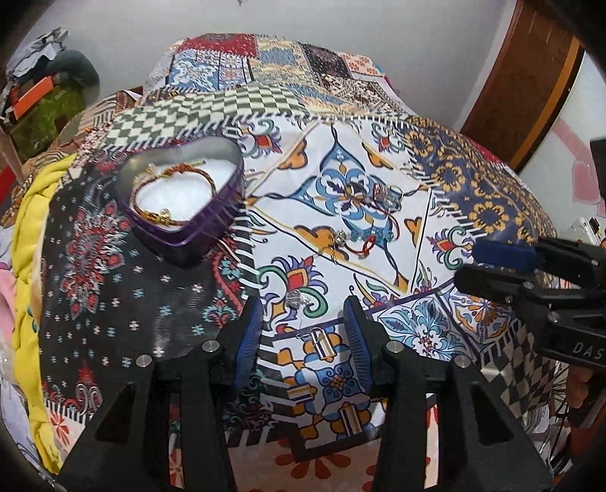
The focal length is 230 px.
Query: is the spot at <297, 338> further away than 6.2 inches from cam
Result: No
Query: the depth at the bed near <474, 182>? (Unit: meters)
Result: 0.20 meters
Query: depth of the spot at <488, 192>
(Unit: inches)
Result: 7 inches
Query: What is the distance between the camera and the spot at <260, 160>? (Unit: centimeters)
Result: 20 centimeters
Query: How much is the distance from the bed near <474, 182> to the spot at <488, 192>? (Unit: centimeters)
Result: 2 centimeters
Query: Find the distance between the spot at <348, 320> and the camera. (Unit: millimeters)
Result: 107 millimeters
